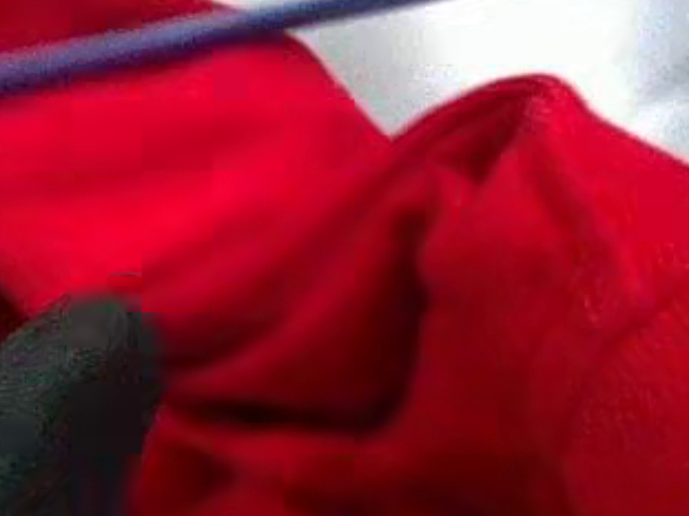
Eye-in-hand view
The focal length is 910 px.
distance camera the surface at (67, 249)
Measure in cm.
Around 13.4 cm
Pick the farther one: the surface at (5, 180) or the surface at (140, 384).
The surface at (5, 180)
Checking: how far is the surface at (140, 384) from the surface at (5, 180)? Measure in cm.
Around 6.3 cm
Is the surface at (171, 180) nearer to the point the photo was taken from than the surface at (38, 328)?
No
At what distance from the camera does the surface at (554, 297) appear? Measure in cm.
Around 9.7 cm
Estimate depth: the surface at (18, 191). Measure in cm.
Around 13.9 cm
How far is the surface at (554, 297) from the surface at (38, 328)? Measure in cm.
Around 5.3 cm
